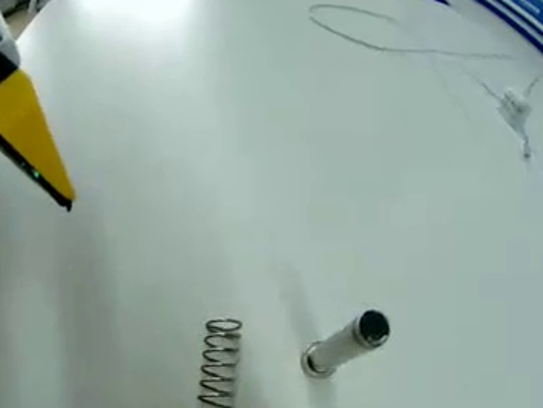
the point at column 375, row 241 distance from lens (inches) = 6.8
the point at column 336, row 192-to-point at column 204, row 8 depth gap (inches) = 6.5
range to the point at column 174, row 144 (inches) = 7.7
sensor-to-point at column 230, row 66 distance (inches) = 10.2
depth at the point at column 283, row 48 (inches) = 11.6
